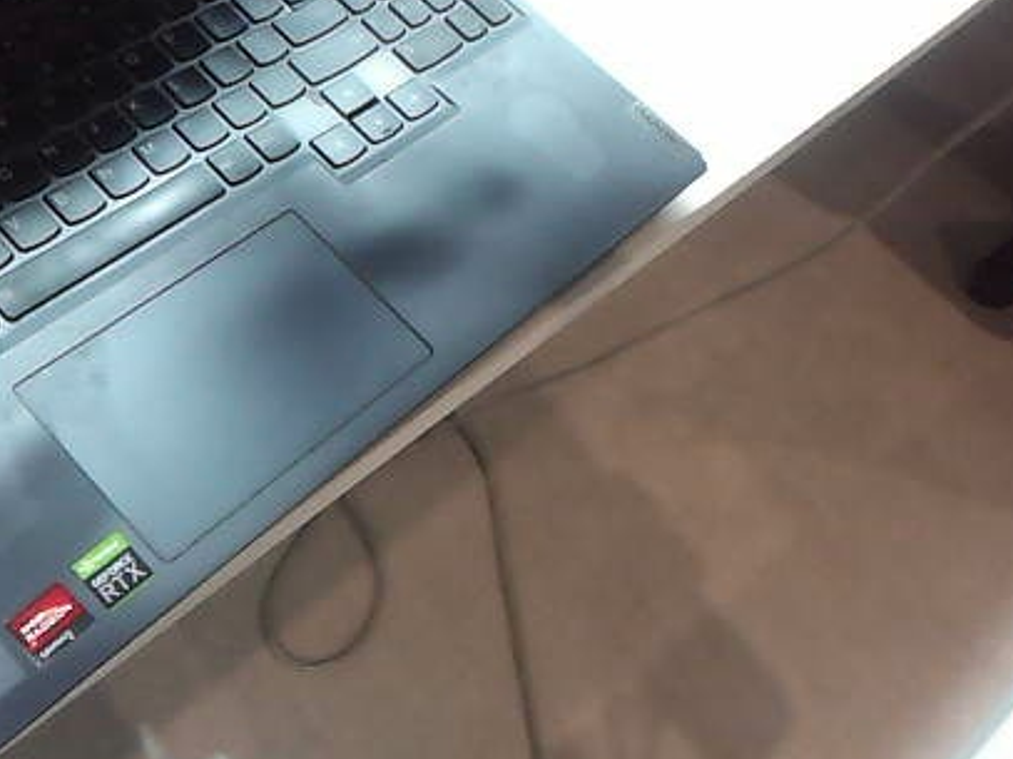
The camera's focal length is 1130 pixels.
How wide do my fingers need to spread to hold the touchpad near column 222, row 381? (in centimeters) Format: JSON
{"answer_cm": 7.4}
